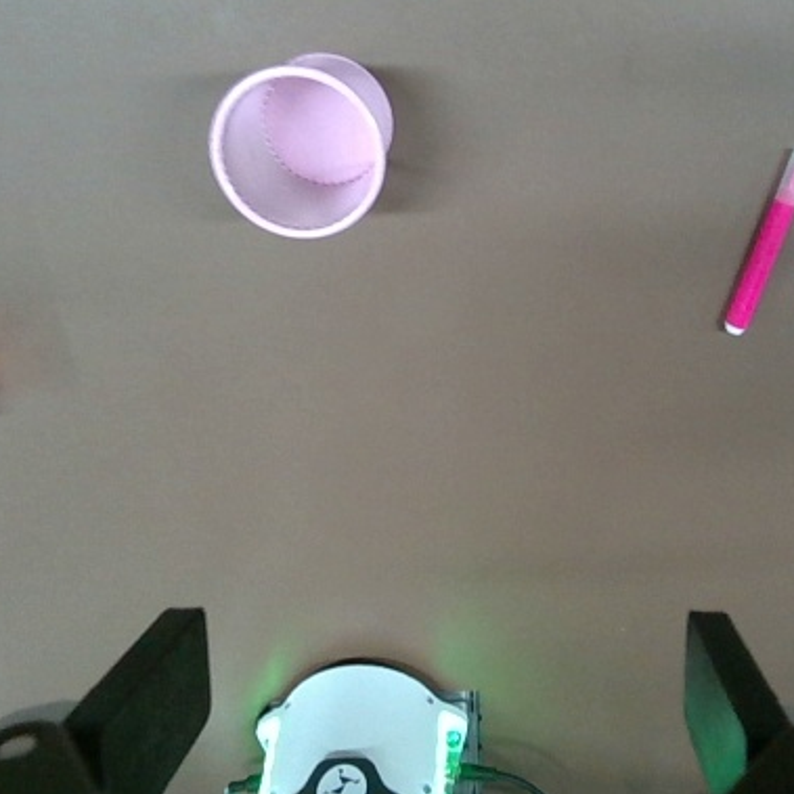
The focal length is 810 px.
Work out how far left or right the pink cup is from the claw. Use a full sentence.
The off-center distance of the pink cup from the gripper centerline is 5 inches to the left.
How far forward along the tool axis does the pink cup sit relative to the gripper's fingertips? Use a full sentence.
The fingertips would draw even with the pink cup after a forward move of 14 inches.
